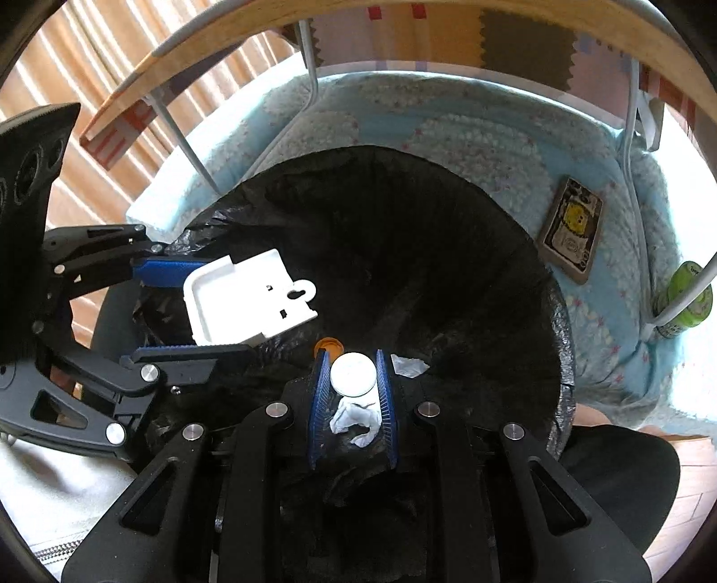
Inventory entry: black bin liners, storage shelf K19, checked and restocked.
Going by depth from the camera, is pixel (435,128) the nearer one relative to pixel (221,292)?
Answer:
no
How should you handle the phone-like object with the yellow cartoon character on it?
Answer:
Grip it gently by its long edges and avoid dropping it or pressing hard on its faces.
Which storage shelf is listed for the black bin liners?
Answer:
Shelf K19
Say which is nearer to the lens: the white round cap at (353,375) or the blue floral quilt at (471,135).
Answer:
the white round cap
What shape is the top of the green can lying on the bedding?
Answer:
Round
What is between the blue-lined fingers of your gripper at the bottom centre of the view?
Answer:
A round white cap-like object is between the fingers, with a crumpled white scrap just below it.
